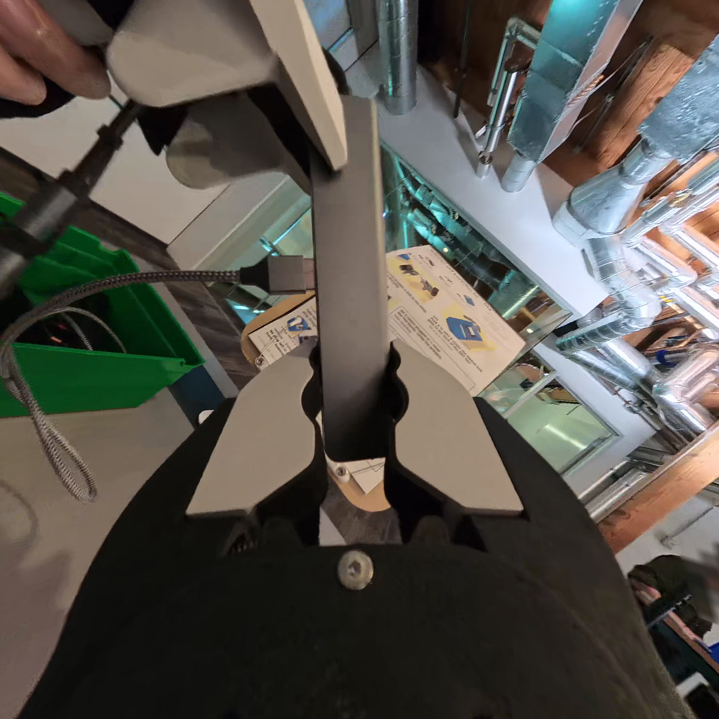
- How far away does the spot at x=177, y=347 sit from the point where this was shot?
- It's about 38.9 cm away.
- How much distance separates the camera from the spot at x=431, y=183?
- About 287.2 cm from the camera.
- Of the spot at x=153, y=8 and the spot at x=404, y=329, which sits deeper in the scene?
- That would be the spot at x=404, y=329.
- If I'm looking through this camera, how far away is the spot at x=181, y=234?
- 318.5 cm, roughly.
